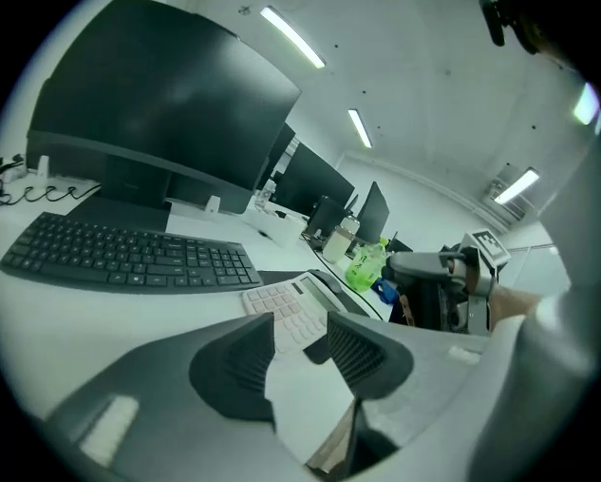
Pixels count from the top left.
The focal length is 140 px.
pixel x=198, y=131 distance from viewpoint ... 18.8 centimeters.
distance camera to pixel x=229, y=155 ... 24.7 centimeters.
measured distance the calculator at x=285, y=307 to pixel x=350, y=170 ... 400.8 centimeters.
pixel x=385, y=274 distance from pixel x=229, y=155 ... 35.3 centimeters.
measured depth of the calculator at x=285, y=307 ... 20.6 centimeters.
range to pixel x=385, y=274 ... 18.9 centimeters.
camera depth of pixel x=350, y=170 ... 343.8 centimeters.
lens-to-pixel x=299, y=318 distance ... 19.8 centimeters.
